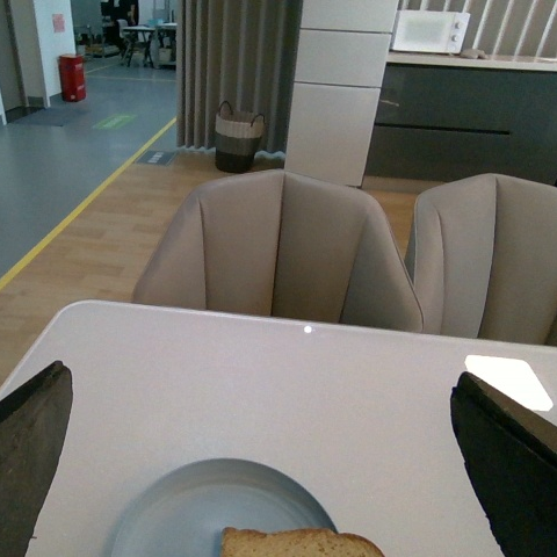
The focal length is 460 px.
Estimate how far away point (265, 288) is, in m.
0.856
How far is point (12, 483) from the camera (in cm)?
7.6
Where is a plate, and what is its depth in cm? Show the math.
Pixel: (180, 515)
Edge pixels: (120, 527), (302, 488)
Span in pixels = √((302 - 120)² + (527 - 488)²) = 186 px
Physical span ≈ 17.9 cm
Depth = focal length × physical span / span in pixels = 460 × 17.9 / 186 = 44.3 cm
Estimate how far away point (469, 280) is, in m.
0.832
